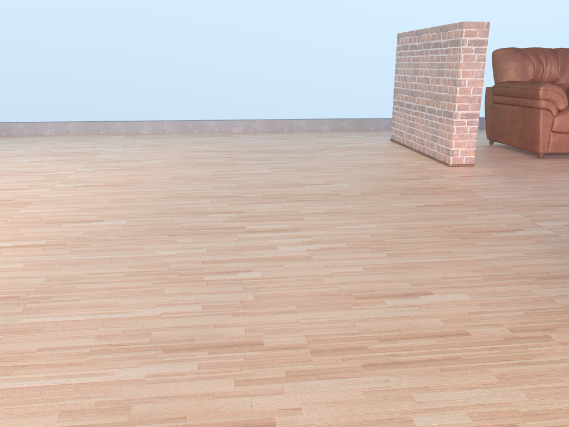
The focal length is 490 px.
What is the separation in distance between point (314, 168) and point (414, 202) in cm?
111

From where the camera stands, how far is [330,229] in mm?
2369

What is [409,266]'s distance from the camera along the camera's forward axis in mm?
1938

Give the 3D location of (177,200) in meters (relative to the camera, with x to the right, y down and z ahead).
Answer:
(-0.62, -0.08, 2.87)

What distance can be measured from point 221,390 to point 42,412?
0.41m

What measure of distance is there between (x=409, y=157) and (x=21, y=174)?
120 inches

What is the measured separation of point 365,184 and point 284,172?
25.6 inches

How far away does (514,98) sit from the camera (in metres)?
4.34

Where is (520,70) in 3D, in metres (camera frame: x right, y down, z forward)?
(2.19, -1.32, 4.56)

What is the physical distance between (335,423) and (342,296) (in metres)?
0.63

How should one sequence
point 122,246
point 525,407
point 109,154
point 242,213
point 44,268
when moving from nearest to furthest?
point 525,407, point 44,268, point 122,246, point 242,213, point 109,154

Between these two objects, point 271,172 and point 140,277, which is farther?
point 271,172

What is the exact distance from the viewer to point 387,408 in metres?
1.13

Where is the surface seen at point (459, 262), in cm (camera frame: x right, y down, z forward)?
(70, 19, 198)

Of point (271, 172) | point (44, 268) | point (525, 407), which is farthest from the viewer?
point (271, 172)

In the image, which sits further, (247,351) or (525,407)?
(247,351)

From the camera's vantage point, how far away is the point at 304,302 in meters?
1.64

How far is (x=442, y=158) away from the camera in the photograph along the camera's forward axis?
3.95m

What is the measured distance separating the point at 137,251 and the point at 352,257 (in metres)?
0.90

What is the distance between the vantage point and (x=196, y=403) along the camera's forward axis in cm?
115

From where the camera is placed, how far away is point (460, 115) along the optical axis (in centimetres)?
373

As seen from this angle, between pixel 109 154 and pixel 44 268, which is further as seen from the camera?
pixel 109 154

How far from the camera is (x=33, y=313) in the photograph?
1560 mm
